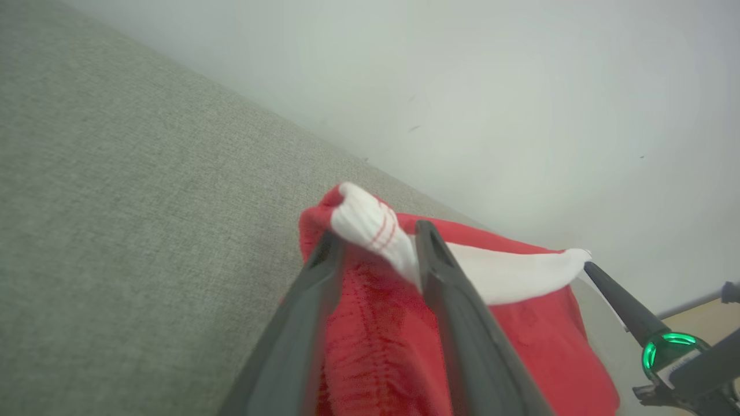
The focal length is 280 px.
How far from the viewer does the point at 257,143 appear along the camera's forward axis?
0.708 ft

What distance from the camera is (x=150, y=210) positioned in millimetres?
132

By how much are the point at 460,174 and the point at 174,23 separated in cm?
44.9

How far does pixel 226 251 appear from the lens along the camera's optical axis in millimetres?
141

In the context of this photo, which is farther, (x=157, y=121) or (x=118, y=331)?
(x=157, y=121)

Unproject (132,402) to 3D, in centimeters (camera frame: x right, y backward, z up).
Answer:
(-7.8, -8.8, -6.7)

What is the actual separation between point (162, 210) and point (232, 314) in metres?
0.062

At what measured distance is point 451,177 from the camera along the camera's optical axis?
0.486m

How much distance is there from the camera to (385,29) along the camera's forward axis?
0.336 metres

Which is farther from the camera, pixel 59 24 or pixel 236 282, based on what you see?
pixel 59 24

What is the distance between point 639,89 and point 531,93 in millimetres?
157

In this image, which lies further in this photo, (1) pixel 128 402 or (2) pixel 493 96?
(2) pixel 493 96

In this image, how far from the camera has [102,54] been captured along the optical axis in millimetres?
186

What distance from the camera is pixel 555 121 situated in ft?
1.368

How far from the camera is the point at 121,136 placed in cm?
15.0

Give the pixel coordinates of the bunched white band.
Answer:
[370,226]

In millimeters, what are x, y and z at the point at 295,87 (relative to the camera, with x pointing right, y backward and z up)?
(-100, -382, 151)

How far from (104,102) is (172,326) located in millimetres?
140
